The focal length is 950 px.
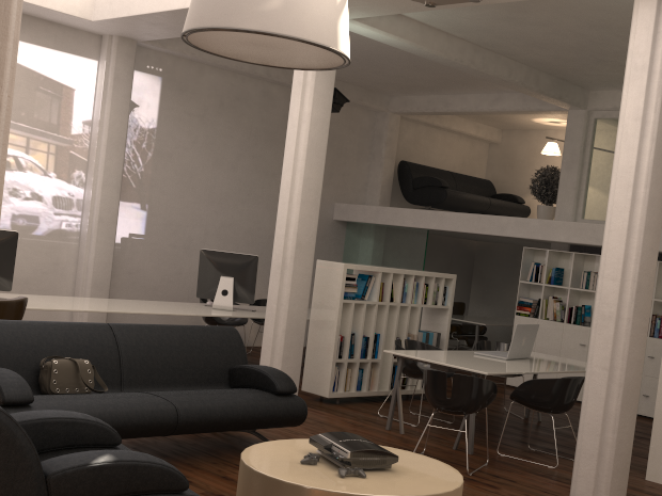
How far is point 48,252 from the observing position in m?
15.3

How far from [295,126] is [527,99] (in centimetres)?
672

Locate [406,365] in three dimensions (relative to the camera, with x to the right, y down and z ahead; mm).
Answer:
(952, 1484, 11878)

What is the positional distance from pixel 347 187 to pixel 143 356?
10.8 m

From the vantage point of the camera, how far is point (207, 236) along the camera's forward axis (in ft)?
56.9

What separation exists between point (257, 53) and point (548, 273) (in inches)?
371

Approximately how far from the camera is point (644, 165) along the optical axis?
28.1 ft

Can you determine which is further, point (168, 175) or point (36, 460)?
point (168, 175)

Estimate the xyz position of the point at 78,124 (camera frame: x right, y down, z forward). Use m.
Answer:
(-3.99, -1.95, 15.49)

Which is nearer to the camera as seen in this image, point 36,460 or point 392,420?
point 36,460

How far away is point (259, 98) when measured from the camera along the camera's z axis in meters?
17.9

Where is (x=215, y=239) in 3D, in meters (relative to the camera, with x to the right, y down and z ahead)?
(-2.10, -0.15, 17.48)

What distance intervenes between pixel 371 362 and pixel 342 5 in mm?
6418

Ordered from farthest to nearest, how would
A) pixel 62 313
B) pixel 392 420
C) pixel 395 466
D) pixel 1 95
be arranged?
1. pixel 62 313
2. pixel 392 420
3. pixel 395 466
4. pixel 1 95

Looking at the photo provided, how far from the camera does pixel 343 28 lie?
25.1 ft

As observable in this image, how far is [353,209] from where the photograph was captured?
62.4 feet

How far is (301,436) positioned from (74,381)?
9.28 ft

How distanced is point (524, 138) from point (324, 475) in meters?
16.8

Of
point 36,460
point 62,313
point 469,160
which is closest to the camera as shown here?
point 36,460

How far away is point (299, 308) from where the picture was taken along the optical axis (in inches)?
478

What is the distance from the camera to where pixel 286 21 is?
7.25m

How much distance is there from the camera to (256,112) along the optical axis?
17882 mm

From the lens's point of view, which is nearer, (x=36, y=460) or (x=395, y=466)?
(x=36, y=460)
